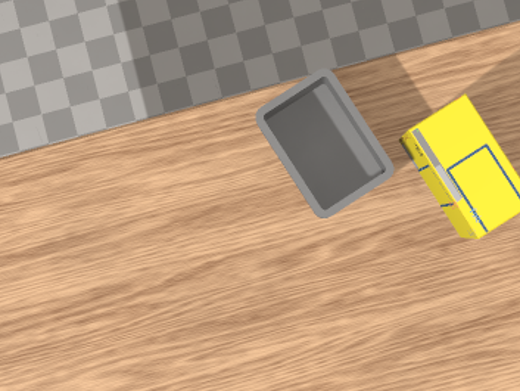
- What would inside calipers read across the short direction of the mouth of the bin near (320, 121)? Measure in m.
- ~0.049m
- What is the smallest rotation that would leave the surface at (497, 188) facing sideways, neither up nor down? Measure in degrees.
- ~90 deg
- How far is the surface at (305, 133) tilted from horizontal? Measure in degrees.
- ~0 deg
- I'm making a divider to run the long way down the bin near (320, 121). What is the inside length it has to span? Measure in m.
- ~0.073m
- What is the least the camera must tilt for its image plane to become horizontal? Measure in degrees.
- ~3 deg
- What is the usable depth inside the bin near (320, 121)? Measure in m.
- ~0.038m
